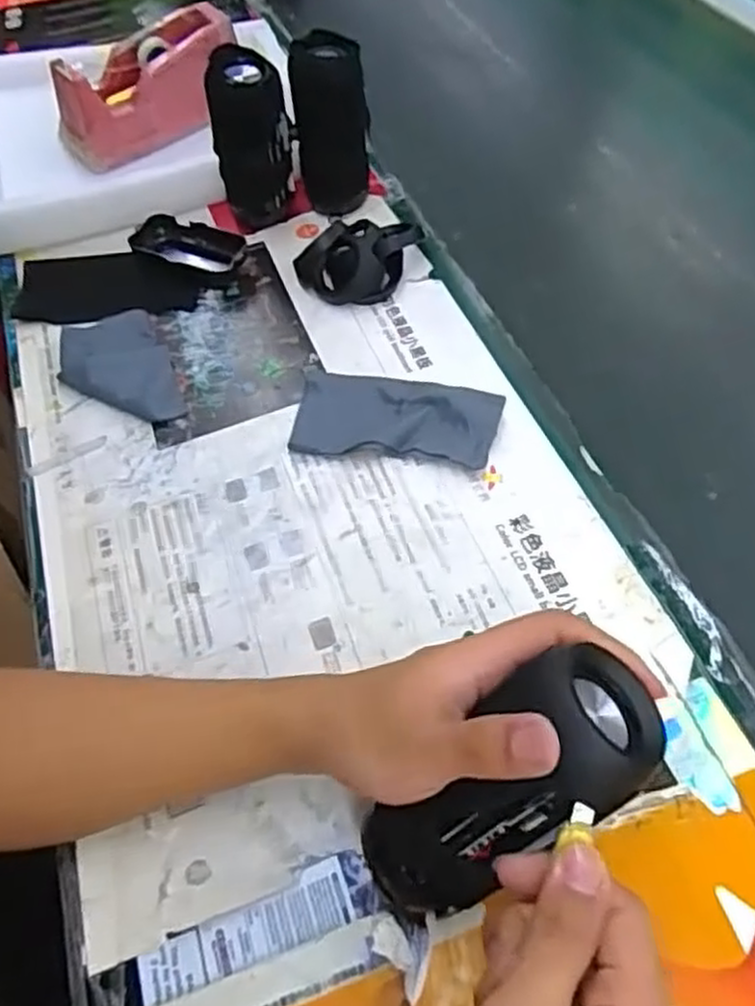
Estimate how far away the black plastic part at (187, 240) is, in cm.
71.0
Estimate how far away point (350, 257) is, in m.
0.632
